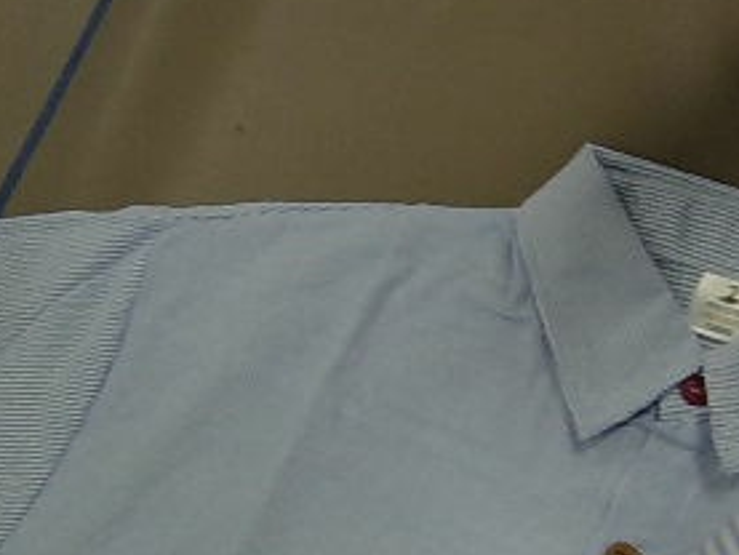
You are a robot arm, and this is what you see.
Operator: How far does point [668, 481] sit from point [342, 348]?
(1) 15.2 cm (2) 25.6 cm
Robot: 1
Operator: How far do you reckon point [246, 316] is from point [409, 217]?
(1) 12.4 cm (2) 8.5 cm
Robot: 2
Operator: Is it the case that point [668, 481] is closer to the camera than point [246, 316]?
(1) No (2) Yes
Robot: 2
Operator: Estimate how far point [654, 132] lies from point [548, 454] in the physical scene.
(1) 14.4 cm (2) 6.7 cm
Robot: 1
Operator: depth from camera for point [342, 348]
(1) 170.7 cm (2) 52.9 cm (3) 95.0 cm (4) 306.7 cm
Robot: 2
